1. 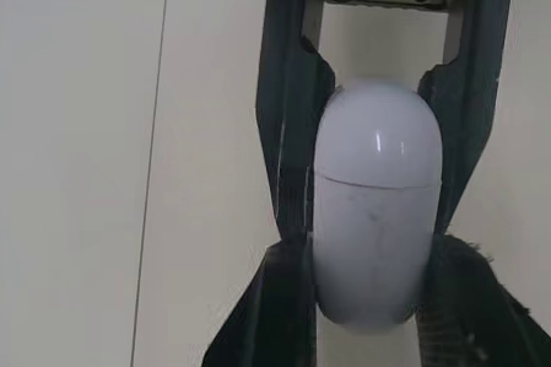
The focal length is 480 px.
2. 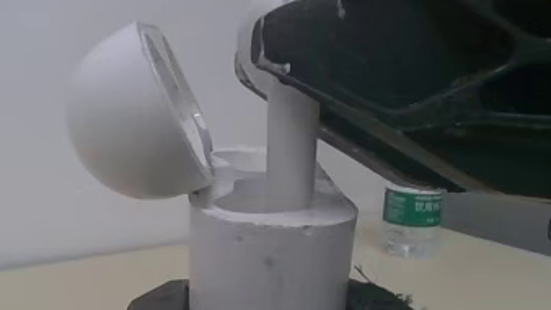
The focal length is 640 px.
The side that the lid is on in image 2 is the left.
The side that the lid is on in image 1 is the right.
